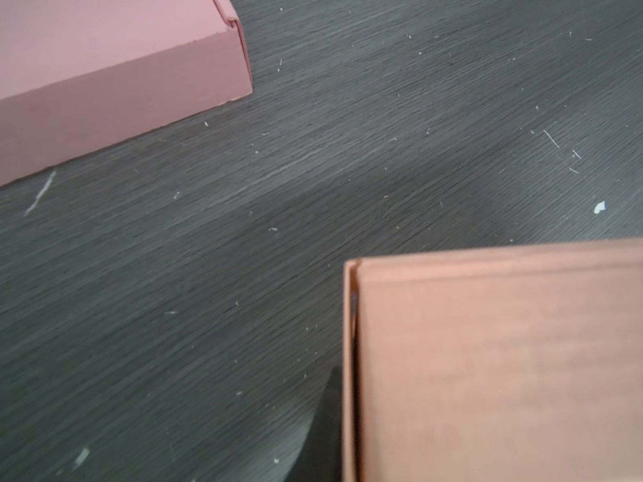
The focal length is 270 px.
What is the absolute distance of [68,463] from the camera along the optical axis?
0.432 ft

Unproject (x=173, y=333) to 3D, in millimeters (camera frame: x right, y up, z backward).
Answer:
(-70, -42, -142)

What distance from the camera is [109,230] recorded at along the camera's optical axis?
0.150 m

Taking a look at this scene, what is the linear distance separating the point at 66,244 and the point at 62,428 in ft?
0.248

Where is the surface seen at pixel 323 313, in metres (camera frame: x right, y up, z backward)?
(0.002, -0.036, -0.147)

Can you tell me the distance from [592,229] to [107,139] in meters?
0.300

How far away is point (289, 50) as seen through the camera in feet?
0.578

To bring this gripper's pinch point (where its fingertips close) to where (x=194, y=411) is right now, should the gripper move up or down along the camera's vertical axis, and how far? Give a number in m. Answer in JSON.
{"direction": "down", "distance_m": 0.026}

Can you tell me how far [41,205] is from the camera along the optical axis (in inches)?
5.92

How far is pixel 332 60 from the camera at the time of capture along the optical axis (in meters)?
0.177

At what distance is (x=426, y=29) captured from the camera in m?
0.187

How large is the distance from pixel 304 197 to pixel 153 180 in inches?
3.16

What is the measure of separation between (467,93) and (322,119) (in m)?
0.108

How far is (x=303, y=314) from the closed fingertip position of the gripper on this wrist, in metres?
0.056

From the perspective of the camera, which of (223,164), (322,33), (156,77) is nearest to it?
(156,77)

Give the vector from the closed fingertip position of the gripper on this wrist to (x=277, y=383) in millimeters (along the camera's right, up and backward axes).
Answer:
(-32, -19, -45)

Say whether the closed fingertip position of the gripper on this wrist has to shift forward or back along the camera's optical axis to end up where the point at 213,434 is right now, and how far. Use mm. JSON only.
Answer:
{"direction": "forward", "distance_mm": 40}

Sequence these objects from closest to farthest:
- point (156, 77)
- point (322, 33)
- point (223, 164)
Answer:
point (156, 77) < point (223, 164) < point (322, 33)

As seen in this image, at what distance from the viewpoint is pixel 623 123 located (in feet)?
0.603

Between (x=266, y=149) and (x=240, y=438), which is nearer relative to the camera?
(x=240, y=438)

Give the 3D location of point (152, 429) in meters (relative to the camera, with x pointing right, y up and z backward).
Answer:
(-0.074, -0.079, -0.135)

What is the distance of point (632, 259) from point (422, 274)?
49mm

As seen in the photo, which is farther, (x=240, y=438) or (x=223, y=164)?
(x=223, y=164)

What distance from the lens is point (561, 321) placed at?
0.050 m

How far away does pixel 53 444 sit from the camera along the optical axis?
0.133m

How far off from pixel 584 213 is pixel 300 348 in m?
0.207
